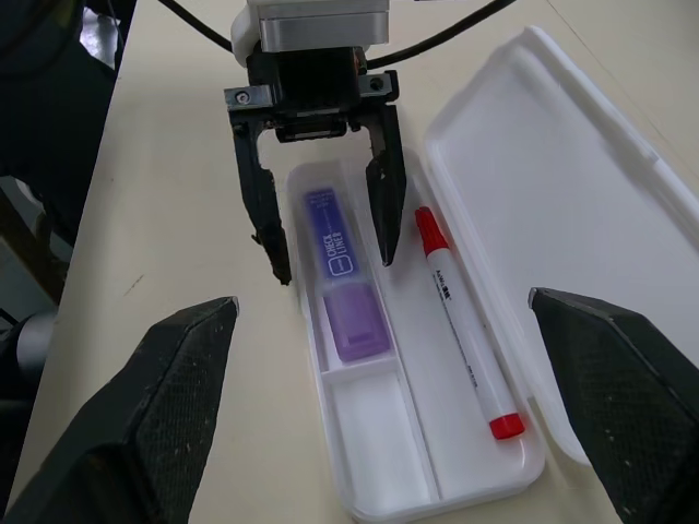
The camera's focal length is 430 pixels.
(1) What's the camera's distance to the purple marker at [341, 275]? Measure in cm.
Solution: about 22.4 centimetres
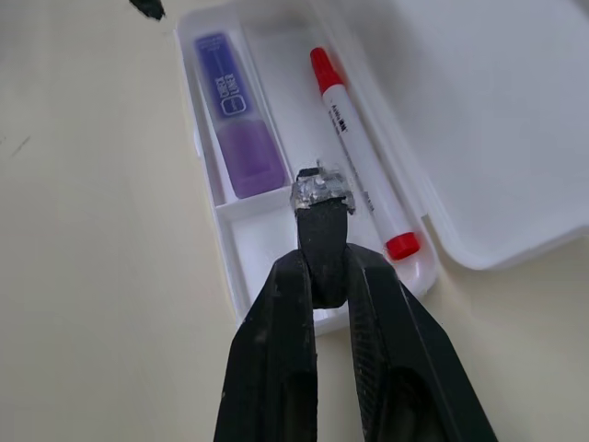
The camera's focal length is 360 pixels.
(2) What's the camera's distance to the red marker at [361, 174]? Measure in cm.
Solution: about 17.8 centimetres
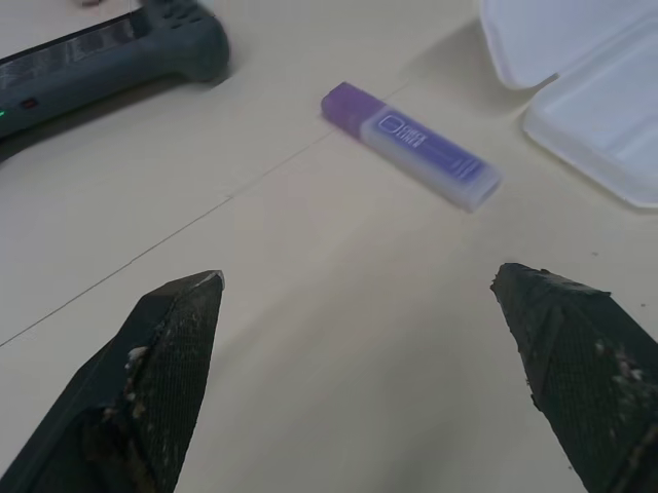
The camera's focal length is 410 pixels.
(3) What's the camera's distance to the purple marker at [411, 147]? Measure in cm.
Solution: about 22.0 centimetres
